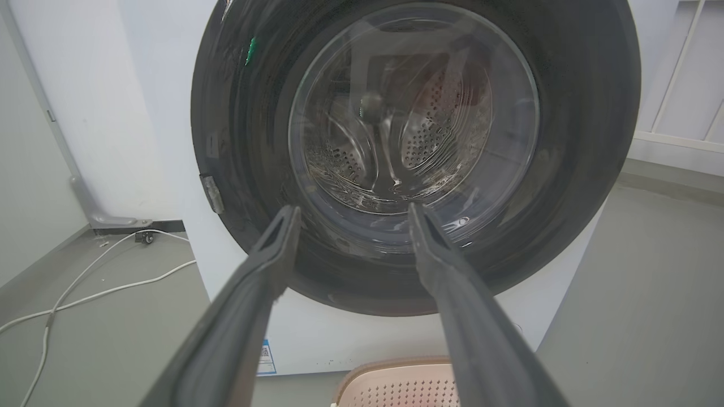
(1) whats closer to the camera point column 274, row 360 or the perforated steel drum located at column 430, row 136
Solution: Pretty sure it's the perforated steel drum located at column 430, row 136.
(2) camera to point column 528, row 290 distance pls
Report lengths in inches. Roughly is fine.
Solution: Point column 528, row 290 sits about 19 in away.
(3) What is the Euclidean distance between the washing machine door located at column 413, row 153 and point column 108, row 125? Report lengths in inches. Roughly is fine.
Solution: Just about 39 in.
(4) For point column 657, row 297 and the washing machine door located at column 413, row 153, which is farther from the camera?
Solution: Point column 657, row 297, by depth.
